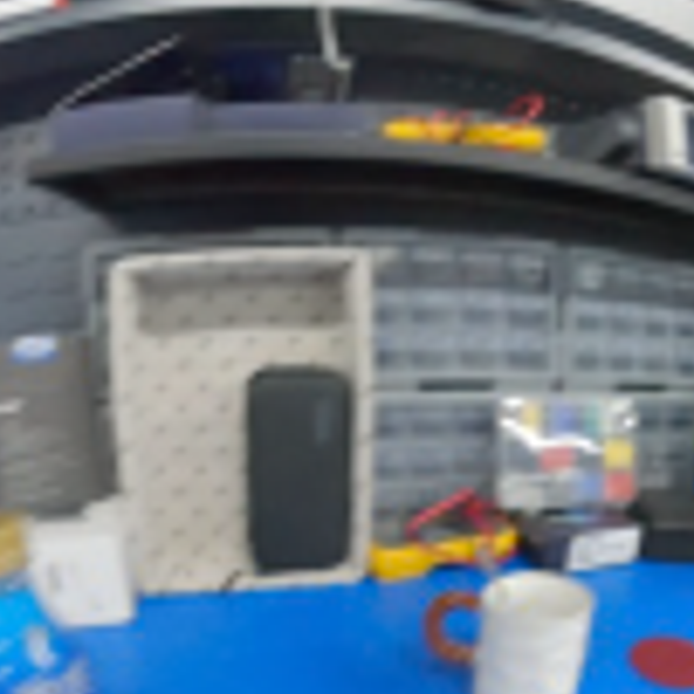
[request] Guess how far the blue label @ (37, 683) is from the lens.
[A] 52 cm [B] 31 cm [C] 19 cm [D] 85 cm
[reply] [C] 19 cm
[request] I'd like to know which is nearer the camera: the surface at (10, 477) or the white cup @ (539, 649).
[A] the surface at (10, 477) [B] the white cup @ (539, 649)
[reply] [B] the white cup @ (539, 649)
[request] the surface at (491, 113) vs the surface at (99, 388), which is further away
[A] the surface at (491, 113) [B] the surface at (99, 388)
[reply] [A] the surface at (491, 113)
[request] which one closer to camera, the surface at (243, 601) or the surface at (278, 237)?
[A] the surface at (278, 237) [B] the surface at (243, 601)
[reply] [B] the surface at (243, 601)
[request] Compute the depth of the surface at (85, 566) in camera coordinates.
[A] 51 cm [B] 104 cm [C] 73 cm [D] 36 cm
[reply] [A] 51 cm
[request] What distance is there between the blue label @ (37, 683) and the white cup @ (539, 649)?
[A] 106 cm [B] 32 cm [C] 195 cm [D] 58 cm
[reply] [B] 32 cm
